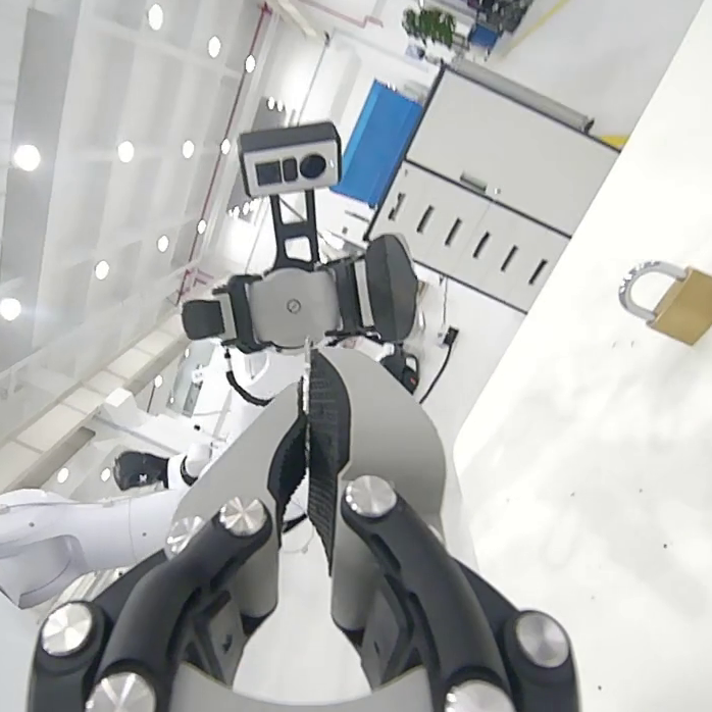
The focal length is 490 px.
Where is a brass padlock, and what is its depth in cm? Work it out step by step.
Pixel: (695, 299)
Opposite edges: (658, 331), (687, 267)
Size in the image = √((687 − 658)² + (331 − 267)²) = 70 px
True size ≈ 4.3 cm
Distance = focal length × true size / size in the image = 490 × 4.3 / 70 = 30.1 cm
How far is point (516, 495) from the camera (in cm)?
45.5
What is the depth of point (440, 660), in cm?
6.2
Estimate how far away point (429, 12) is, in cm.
541.0
